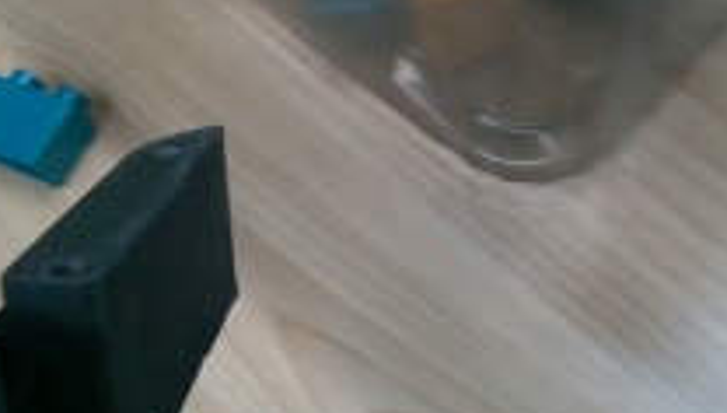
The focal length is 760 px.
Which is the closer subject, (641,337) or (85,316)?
(85,316)

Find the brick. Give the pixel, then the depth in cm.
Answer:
(19,124), 20.4 cm

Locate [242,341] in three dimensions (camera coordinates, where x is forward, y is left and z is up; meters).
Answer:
(0.186, 0.027, -0.031)

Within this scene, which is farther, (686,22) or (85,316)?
(686,22)

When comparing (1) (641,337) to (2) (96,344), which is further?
(1) (641,337)

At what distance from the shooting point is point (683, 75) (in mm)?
192

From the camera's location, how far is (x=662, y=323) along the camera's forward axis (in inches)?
6.67

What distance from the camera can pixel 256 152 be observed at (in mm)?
206

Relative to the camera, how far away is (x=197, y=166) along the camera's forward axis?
0.289 feet

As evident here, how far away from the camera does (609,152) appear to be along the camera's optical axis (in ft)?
0.61

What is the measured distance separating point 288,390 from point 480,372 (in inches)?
1.72

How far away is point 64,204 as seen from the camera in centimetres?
21.0

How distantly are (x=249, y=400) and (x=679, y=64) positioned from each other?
136 millimetres

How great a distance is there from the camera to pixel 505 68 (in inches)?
7.93

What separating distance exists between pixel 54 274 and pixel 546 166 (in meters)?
0.14

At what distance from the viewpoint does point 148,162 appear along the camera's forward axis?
3.49 inches

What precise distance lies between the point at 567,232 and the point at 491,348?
0.03 m

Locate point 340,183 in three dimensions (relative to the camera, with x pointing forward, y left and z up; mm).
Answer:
(198, 5, 6)
